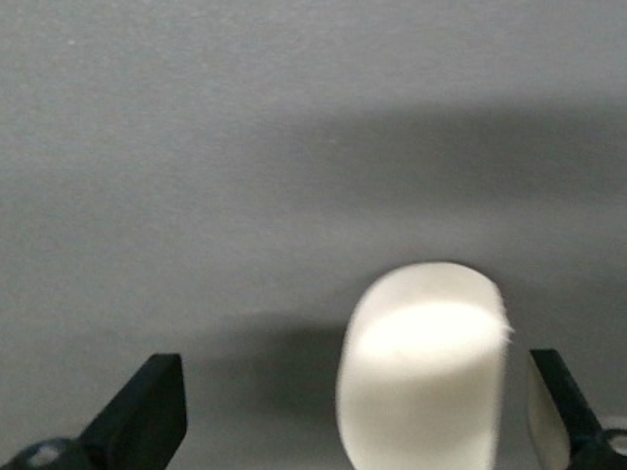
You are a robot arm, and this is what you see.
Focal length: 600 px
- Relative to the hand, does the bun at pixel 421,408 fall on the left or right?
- right
